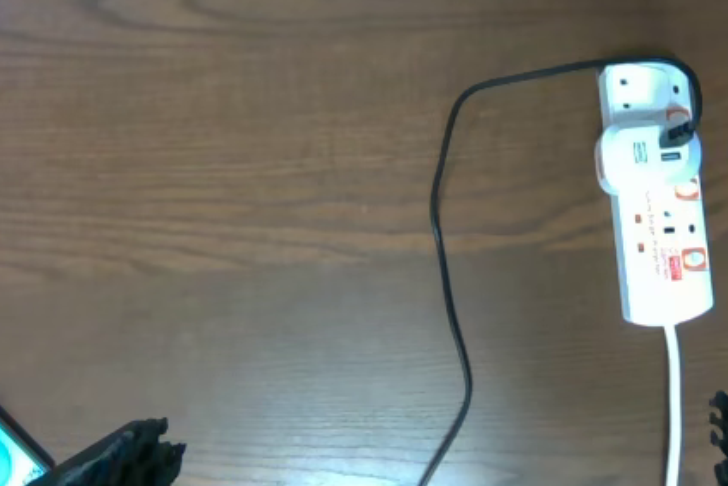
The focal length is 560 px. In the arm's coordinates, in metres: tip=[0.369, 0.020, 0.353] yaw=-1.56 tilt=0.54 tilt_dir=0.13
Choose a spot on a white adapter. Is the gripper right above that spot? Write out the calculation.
White adapter: pixel (646, 146)
Where the gripper would land: (455, 335)
Gap right in the picture ≈ 0.136 m
Gap up in the picture ≈ 0.137 m
Picture right, in the arm's axes = (cos(yaw), sin(yaw)) = (cos(-1.56), sin(-1.56)) = (0.011, -1.000)
Picture up, in the arm's axes = (-sin(yaw), cos(yaw)) = (1.000, 0.011)
Move = gap right × picture right + gap up × picture up = 0.136 × (0.011, -1.000) + 0.137 × (1.000, 0.011) = (0.138, -0.134) m
Target = tip + move = (0.369, 0.020) + (0.138, -0.134) = (0.507, -0.114) m
Length of the move = √(0.138² + (-0.134)²) = 0.192 m
Lined up (within 0.02 m)? 0.192 ≥ 0.02, so no
